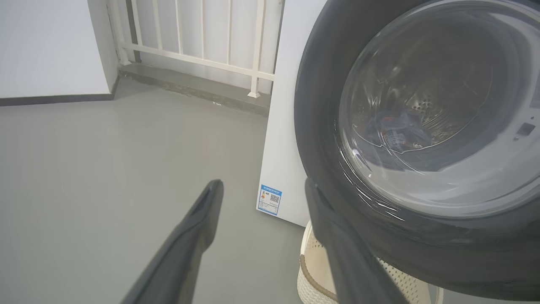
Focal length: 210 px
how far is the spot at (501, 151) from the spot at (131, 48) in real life approx 176.6 cm
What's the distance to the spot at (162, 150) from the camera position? About 88.5 cm from the camera.
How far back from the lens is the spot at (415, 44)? I'd estimate 36.4 cm.
